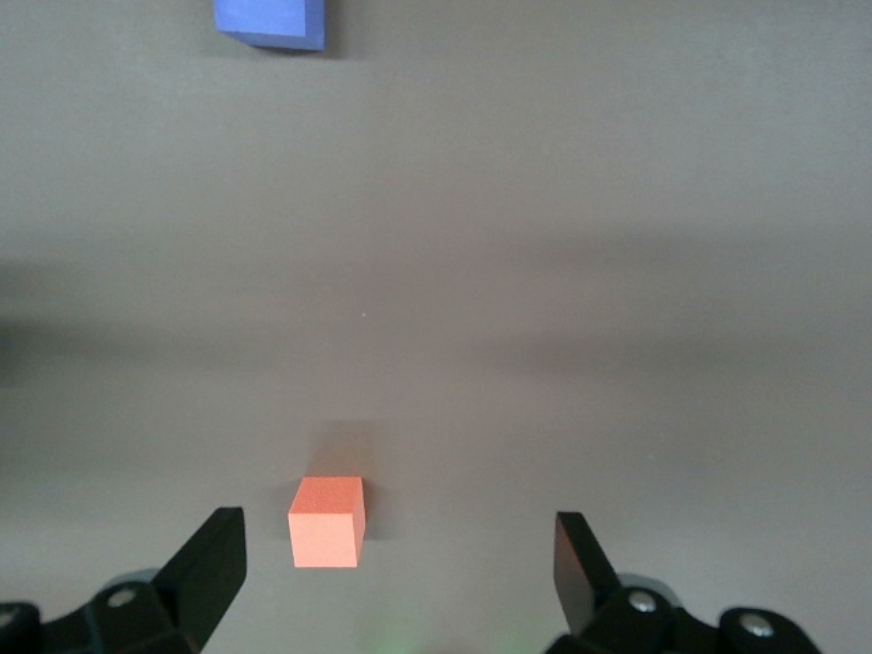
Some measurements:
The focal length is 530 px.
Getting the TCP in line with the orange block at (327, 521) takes 8.9 centimetres left and 15.4 centimetres down.
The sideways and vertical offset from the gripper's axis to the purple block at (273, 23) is 9.7 centimetres left and 23.9 centimetres up.
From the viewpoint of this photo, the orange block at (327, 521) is 48.5 centimetres away.
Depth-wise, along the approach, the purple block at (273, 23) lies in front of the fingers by 21.2 centimetres.
